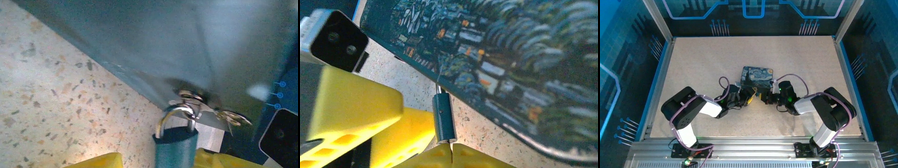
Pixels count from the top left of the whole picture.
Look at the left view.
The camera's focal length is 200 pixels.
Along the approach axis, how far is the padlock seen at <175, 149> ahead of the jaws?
0.3in

